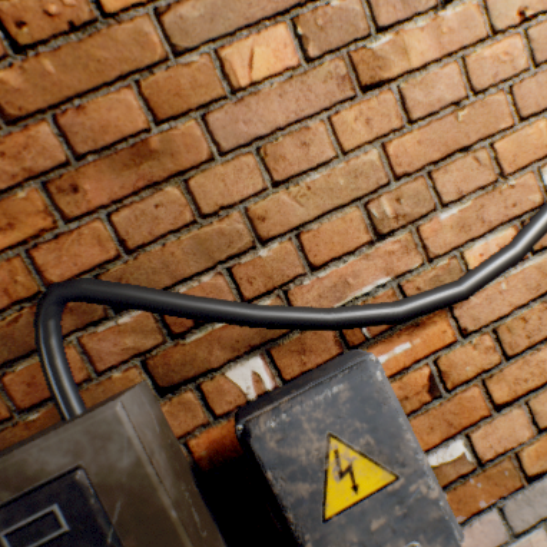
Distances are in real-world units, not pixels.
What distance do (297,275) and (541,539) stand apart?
821mm

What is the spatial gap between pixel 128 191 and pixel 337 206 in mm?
407

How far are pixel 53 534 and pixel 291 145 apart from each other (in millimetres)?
771

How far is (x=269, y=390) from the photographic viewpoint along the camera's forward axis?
94 centimetres

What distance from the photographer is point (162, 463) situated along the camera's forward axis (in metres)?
0.75

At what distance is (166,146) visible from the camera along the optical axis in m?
0.88

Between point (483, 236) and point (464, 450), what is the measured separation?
0.47m

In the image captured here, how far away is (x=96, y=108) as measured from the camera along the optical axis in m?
0.85

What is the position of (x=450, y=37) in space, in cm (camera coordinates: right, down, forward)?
(36, -48, 94)

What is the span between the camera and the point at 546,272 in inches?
39.5

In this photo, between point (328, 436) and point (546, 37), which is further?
point (546, 37)

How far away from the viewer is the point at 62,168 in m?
0.86

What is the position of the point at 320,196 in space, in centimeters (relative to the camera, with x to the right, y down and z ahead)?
(10, -15, 94)

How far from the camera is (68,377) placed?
831 mm

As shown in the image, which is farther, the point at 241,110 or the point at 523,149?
the point at 523,149

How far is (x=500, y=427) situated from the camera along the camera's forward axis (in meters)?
0.99

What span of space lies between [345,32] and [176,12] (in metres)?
0.32

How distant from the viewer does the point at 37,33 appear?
0.81m

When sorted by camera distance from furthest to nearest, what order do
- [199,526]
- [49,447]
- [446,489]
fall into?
[446,489] > [199,526] > [49,447]

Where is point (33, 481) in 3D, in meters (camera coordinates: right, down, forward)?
(-0.36, 0.31, 0.69)

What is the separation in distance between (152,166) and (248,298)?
1.01ft

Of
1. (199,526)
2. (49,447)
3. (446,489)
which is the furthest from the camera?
(446,489)

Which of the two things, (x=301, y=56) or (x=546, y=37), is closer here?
(x=301, y=56)
